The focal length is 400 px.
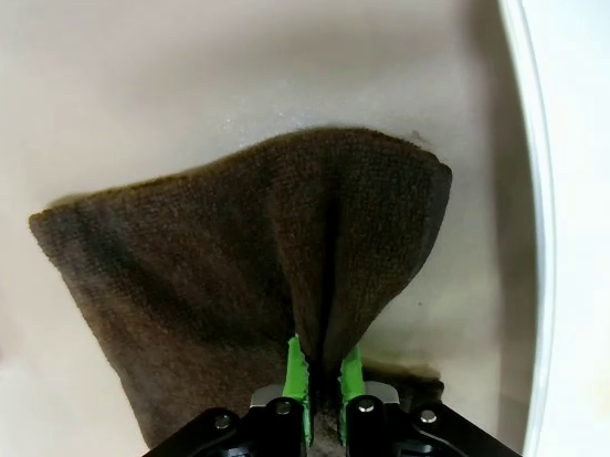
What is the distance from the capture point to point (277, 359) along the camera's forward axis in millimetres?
148

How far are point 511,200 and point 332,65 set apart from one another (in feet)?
0.257

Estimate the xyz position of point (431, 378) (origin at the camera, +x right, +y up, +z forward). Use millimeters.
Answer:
(54, -64, 159)

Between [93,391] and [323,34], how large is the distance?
0.636 feet

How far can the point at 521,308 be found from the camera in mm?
146

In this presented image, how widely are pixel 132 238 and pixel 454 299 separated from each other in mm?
124

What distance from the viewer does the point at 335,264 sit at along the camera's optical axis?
0.127 metres

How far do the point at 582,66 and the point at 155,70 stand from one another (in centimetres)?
15.2

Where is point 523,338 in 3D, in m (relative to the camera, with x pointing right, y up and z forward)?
(0.094, -0.047, 0.151)

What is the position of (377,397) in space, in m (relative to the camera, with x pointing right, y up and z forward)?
(0.019, -0.046, 0.101)

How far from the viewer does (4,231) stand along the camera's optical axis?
14.9 centimetres

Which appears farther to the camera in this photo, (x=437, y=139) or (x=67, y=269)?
(x=67, y=269)

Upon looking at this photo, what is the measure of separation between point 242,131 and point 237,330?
0.072 m

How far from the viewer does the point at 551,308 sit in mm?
140

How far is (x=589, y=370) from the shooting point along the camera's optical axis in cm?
15.3

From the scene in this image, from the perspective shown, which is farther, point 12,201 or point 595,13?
point 12,201

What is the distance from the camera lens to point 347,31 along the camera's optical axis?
0.119 meters

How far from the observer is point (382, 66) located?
12.2cm

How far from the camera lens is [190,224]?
0.441 feet

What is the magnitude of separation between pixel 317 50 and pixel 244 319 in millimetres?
97

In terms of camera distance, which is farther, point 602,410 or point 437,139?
point 602,410
